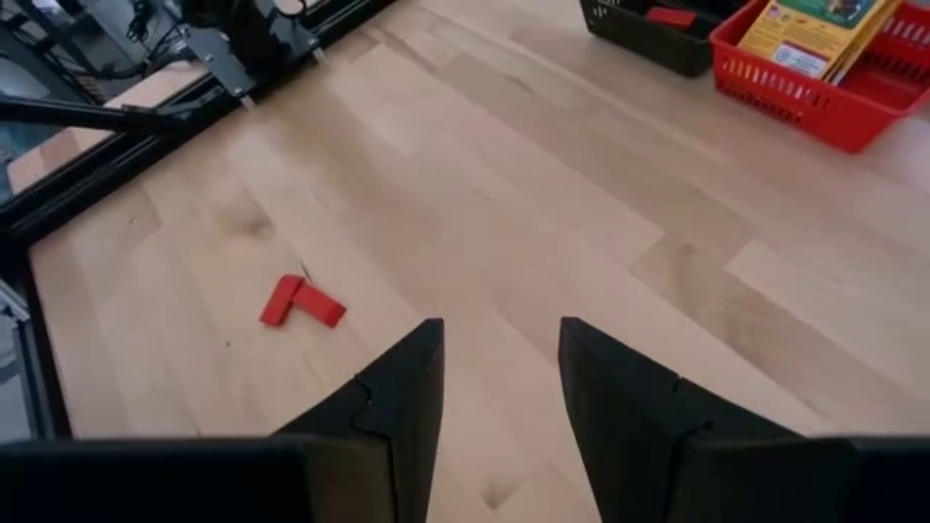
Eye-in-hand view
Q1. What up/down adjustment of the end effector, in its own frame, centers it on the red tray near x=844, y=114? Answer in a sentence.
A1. The TCP, moving up or down in the gripper's own frame to center on the red tray near x=844, y=114, needs to go 34 mm up.

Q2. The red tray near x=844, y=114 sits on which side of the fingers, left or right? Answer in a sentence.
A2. In the photo, the red tray near x=844, y=114 is found to the right of the gripper.

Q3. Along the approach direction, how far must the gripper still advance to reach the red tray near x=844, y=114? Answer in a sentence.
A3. Along where the gripper points, the separation between its tips and the red tray near x=844, y=114 is 271 mm.

